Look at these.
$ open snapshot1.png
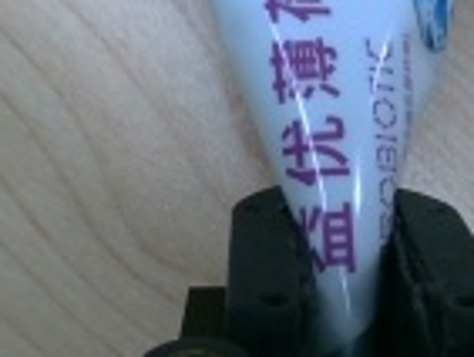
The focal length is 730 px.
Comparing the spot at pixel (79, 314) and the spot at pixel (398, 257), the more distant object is the spot at pixel (79, 314).
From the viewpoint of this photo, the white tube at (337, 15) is 8.3 centimetres away.
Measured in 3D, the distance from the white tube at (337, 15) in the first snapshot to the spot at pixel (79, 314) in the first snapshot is 7.2 centimetres.
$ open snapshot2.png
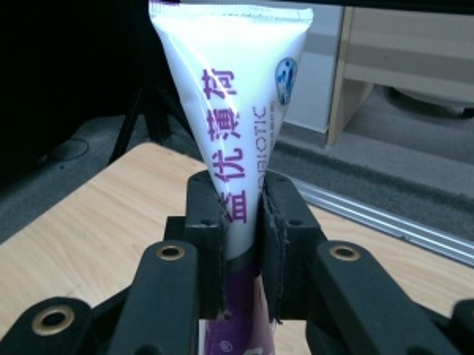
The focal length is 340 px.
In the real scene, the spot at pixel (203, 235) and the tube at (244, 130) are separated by 2.7 centimetres, point to point.
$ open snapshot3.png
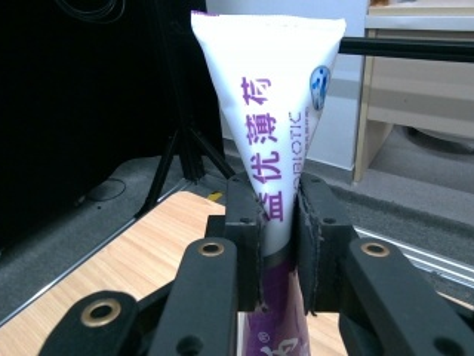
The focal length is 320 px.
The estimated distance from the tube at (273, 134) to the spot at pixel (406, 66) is 124.8 centimetres.
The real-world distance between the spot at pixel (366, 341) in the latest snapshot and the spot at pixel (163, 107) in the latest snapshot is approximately 177.2 centimetres.
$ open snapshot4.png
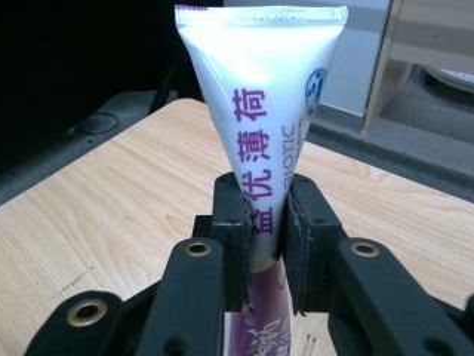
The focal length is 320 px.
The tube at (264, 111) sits 7.8 centimetres from the camera.
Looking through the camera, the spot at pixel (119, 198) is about 34.0 centimetres away.
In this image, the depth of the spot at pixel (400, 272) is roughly 6.3 centimetres.
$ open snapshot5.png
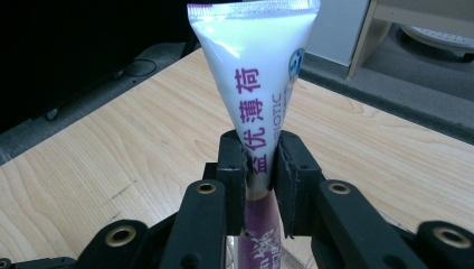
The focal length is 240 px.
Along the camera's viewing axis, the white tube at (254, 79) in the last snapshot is 7.6 centimetres out.
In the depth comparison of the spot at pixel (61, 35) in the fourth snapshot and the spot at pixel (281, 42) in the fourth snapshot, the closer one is the spot at pixel (281, 42) in the fourth snapshot.
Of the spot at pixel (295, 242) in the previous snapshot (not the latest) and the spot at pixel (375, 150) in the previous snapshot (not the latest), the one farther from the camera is the spot at pixel (375, 150) in the previous snapshot (not the latest).
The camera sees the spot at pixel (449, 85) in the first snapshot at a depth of 12.5 centimetres.
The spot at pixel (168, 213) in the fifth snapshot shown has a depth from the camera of 23.5 centimetres.
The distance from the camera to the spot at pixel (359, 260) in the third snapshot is 6.6 centimetres.
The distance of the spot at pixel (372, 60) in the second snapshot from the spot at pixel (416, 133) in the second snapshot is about 50.2 centimetres.
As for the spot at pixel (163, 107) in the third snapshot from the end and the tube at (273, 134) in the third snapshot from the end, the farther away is the spot at pixel (163, 107) in the third snapshot from the end.
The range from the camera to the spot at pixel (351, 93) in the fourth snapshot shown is 132.9 centimetres.
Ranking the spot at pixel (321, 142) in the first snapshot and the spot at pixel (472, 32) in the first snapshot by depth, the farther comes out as the spot at pixel (472, 32) in the first snapshot.
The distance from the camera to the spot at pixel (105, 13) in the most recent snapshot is 117.8 centimetres.
